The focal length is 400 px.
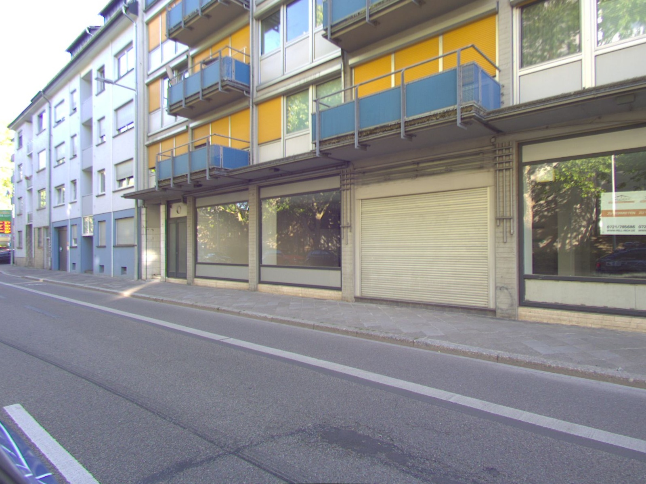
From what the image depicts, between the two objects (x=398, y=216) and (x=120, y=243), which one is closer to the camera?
(x=398, y=216)

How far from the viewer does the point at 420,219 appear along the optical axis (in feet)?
30.0

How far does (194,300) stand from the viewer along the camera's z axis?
39.3ft

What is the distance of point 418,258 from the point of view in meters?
9.15

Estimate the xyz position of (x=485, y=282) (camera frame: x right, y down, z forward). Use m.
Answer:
(3.30, 0.81, 8.13)

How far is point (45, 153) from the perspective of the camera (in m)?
30.8

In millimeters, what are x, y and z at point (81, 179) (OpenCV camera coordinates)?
(-14759, -3725, 24946)

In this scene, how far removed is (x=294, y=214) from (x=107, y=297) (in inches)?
351

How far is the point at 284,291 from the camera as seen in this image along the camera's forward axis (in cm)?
1219

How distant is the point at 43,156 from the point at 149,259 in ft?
63.8

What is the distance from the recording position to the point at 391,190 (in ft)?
31.8

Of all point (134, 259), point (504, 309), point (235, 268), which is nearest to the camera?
point (504, 309)

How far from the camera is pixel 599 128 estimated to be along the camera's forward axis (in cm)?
681

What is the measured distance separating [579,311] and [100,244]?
23114mm

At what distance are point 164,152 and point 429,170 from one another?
12.8 metres

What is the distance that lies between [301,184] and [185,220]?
665 cm

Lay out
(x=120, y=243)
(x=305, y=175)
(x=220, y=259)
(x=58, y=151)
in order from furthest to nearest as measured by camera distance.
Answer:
(x=58, y=151), (x=120, y=243), (x=220, y=259), (x=305, y=175)

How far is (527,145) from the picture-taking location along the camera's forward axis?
297 inches

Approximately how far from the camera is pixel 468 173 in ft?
27.4

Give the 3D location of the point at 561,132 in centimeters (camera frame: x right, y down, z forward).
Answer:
(435, -193, 724)

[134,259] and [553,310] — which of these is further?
[134,259]

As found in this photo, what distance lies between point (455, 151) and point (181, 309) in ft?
25.9
